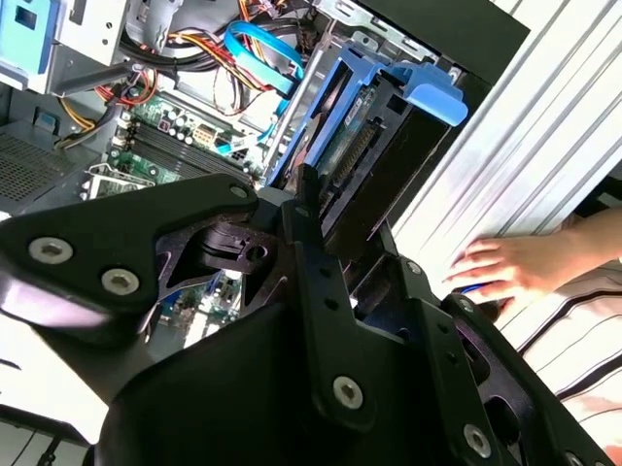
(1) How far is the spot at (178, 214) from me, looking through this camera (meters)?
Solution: about 0.089 meters
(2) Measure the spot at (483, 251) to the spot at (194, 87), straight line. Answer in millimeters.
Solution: about 385 millimeters
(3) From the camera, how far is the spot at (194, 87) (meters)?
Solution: about 0.392 meters
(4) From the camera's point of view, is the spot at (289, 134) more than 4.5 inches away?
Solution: yes
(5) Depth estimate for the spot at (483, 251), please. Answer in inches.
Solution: about 18.7 inches
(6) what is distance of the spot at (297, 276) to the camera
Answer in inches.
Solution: about 3.4 inches
